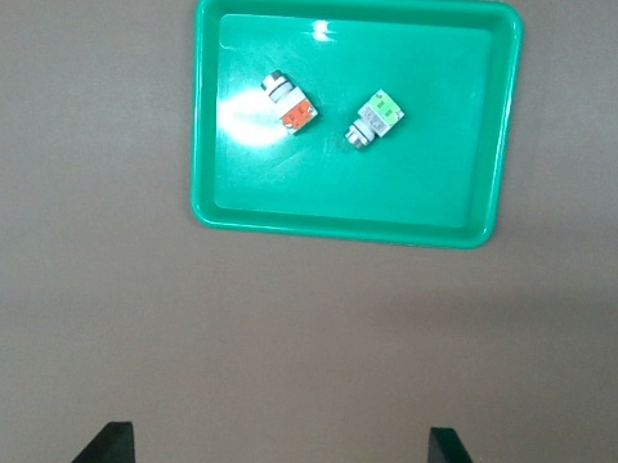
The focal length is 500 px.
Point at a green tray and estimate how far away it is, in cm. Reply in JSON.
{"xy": [421, 185], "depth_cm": 56.2}
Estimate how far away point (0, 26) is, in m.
0.554
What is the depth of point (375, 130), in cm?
52.6
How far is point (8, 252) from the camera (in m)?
0.611
